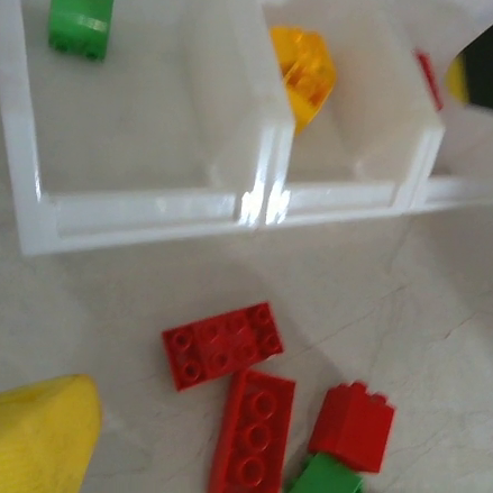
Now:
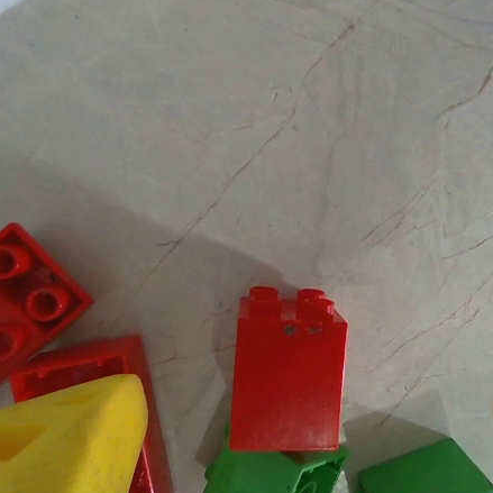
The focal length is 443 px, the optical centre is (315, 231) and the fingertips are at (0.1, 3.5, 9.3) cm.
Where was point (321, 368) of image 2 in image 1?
[381, 426]
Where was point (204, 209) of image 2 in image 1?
[326, 336]
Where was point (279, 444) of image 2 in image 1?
[357, 458]
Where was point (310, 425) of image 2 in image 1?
[371, 453]
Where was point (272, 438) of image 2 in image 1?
[354, 453]
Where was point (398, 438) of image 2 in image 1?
out of view
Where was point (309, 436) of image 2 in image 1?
[369, 460]
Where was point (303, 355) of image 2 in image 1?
[375, 415]
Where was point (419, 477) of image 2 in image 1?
out of view
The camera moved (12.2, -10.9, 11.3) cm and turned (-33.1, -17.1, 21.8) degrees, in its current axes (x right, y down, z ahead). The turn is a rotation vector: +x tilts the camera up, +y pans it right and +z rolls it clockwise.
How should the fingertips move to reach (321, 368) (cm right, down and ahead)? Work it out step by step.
Same point in image 1: (381, 426)
Lens distortion: small
Without the rotation = (381, 426) rotated by (33.1, 17.1, -21.8) degrees = (542, 101)
Parallax in y = 101 − 368 = -267 px
Pixels from centre = 101 − 231 = -130 px
Depth = (focal length × move down − pixels from centre × move ahead) / parallax = (443 × (-10.9) − (-130) × 11.3) / (-267) = (-4828.7 − (-1469)) / (-267) = -3359.7 / (-267) = 12.6 cm
Right of the camera = (x − centre x) × depth / focal length = (321 − 315) × 12.6 / 443 = 0.2 cm
Down from the camera = (y − centre y) × depth / focal length = (368 − 231) × 12.6 / 443 = 3.9 cm
From the fingertips = (right, down, depth) − fingertips = (0.2, 3.9, 12.6) − (0.1, 3.5, 9.3) = (0.1, 0.4, 3.3) cm
Between the fingers? no
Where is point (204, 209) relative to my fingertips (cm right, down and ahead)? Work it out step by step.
Same point in image 1: (326, 336)
Lens distortion: small
Without the rotation = (326, 336) rotated by (33.1, 17.1, -21.8) degrees = (457, 33)
Parallax in x = 457 − 204 = 253 px
Pixels from centre = 457 − 315 = 142 px
Depth = (focal length × move right − pixels from centre × move ahead) / parallax = (443 × 12.2 − 142 × 11.3) / 253 = (5404.6 − 1604.6) / 253 = 3800 / 253 = 15.0 cm
Right of the camera = (x − centre x) × depth / focal length = (204 − 315) × 15.0 / 443 = -3.8 cm
Down from the camera = (y − centre y) × depth / focal length = (209 − 231) × 15.0 / 443 = -0.7 cm
From the fingertips = (right, down, depth) − fingertips = (-3.8, -0.7, 15.0) − (0.1, 3.5, 9.3) = (-3.9, -4.2, 5.7) cm
Between the fingers? no
